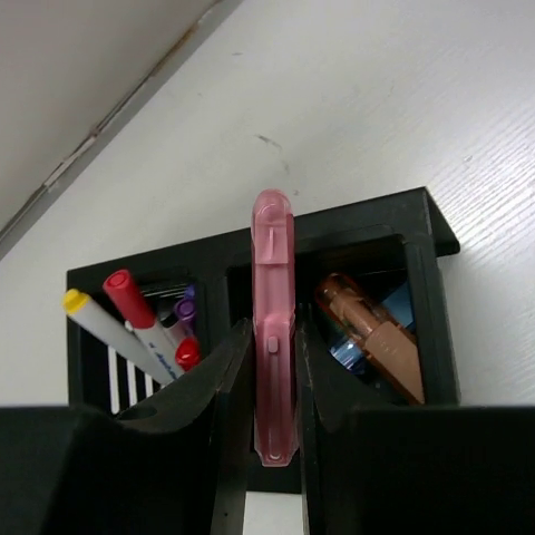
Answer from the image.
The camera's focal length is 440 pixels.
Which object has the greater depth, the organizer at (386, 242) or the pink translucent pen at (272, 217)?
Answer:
organizer
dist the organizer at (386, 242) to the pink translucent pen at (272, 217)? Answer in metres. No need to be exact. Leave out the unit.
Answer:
0.05
